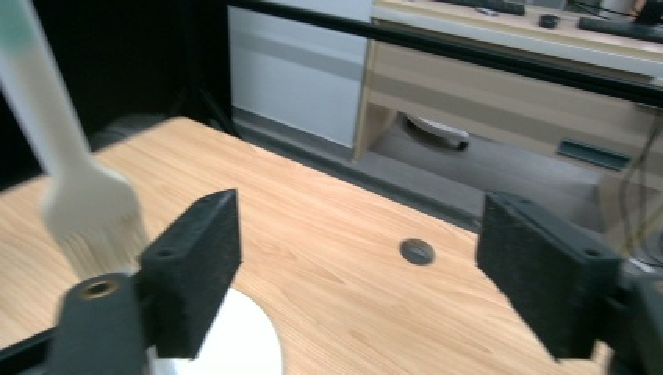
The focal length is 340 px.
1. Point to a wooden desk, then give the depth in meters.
(499, 86), 1.27m
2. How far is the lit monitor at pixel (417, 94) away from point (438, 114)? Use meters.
not in the image
